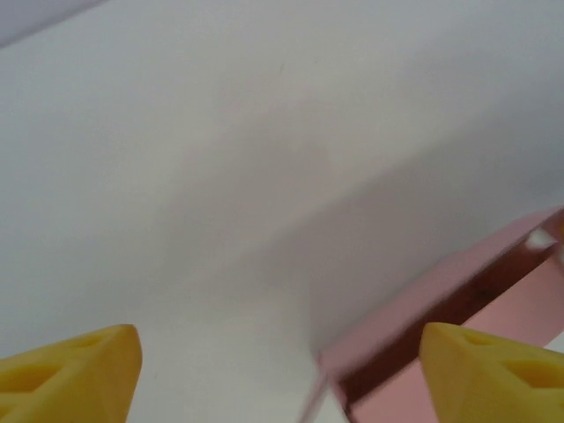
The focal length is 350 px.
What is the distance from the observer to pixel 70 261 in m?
0.340

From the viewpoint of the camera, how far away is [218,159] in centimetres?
35.7

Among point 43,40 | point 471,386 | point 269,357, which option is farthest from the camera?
point 43,40

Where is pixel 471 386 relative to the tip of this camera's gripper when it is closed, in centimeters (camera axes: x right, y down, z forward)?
(3.8, 0.2, -2.2)

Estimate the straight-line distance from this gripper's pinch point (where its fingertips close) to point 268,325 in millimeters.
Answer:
217

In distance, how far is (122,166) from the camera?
36.7 cm

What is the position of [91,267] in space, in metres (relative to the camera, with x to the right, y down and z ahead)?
(-0.184, 0.055, 0.336)

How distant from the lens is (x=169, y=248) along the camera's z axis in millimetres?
333

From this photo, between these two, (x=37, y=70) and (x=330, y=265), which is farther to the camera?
(x=37, y=70)

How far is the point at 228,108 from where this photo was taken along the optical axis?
374 millimetres

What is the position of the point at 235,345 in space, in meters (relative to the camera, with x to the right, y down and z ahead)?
(-0.037, 0.115, 0.298)

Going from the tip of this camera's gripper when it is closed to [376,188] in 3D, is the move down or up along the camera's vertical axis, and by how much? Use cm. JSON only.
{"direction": "up", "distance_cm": 5.7}

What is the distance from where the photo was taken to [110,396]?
7.8cm

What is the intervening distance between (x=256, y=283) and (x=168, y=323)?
3.44 inches

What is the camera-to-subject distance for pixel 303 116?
1.185ft

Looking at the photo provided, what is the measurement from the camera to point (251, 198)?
339 millimetres

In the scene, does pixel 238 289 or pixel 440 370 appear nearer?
pixel 440 370

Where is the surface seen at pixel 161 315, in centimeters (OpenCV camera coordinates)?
(-10.7, 9.4, 31.3)

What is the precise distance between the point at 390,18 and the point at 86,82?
36.3 cm

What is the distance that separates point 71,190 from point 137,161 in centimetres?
7.6

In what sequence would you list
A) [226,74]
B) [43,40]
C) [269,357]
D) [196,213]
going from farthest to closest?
[43,40] > [226,74] > [196,213] > [269,357]

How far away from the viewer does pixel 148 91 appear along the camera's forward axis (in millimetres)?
395

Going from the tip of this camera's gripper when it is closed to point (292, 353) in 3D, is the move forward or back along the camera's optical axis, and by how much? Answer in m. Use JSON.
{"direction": "forward", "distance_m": 0.198}

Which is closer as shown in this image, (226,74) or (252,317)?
(252,317)

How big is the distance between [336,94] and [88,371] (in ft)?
1.143

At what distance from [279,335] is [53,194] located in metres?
0.281

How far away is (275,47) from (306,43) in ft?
0.116
